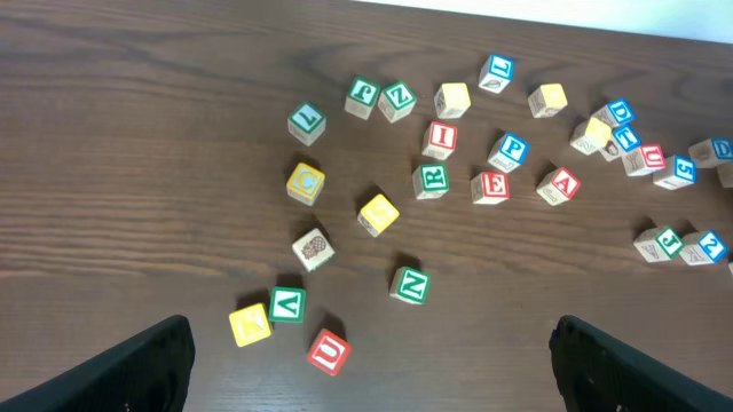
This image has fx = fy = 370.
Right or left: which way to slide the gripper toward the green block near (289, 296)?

left

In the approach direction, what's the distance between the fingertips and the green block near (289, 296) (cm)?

20.1

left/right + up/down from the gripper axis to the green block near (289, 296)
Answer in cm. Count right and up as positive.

-7.4, -15.5

